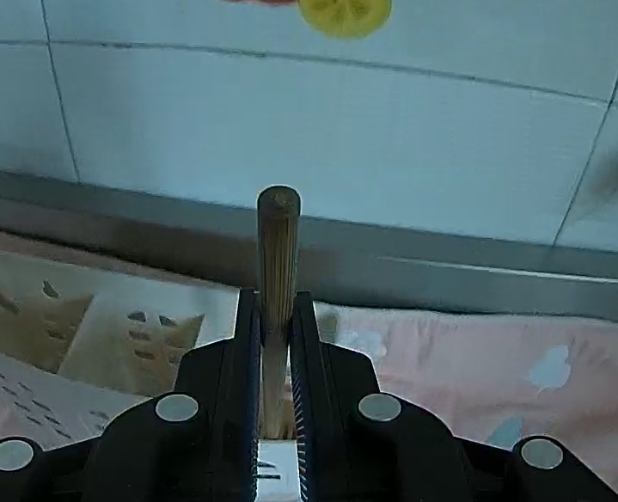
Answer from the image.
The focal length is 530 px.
Of the pair the point at 299,326 and the point at 138,114, the one farther out is the point at 138,114.
The Euclidean distance from the point at 138,114 to the point at 483,393 measures 30.7 cm.
The estimated depth of the point at 230,472 from the camera is 7.4 cm.
